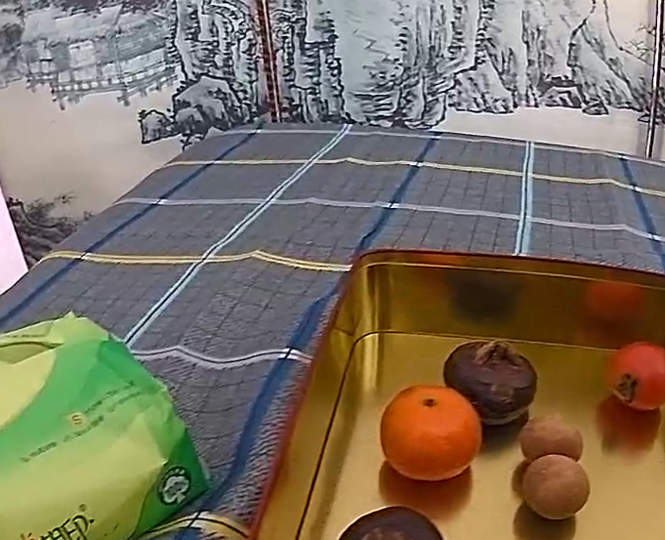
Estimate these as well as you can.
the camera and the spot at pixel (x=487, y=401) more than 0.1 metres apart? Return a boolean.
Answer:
True
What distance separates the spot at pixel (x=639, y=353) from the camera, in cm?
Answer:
24.3
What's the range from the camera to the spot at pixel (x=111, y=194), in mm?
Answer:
893
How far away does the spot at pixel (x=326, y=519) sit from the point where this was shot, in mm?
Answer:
207
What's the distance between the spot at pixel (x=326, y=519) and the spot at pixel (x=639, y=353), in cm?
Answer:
15.5
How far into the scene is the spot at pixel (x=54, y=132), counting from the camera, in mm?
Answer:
850
